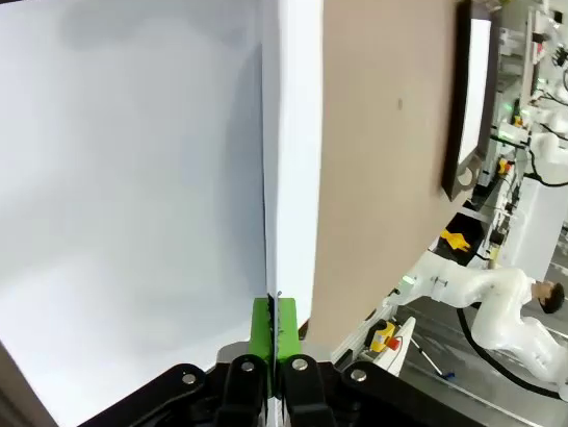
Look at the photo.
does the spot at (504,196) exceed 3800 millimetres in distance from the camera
No.

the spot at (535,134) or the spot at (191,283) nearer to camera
The spot at (191,283).

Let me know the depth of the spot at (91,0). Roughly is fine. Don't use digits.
One hundred forty-four millimetres.

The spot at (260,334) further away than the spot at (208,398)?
Yes.

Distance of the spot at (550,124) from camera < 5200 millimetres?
Yes.

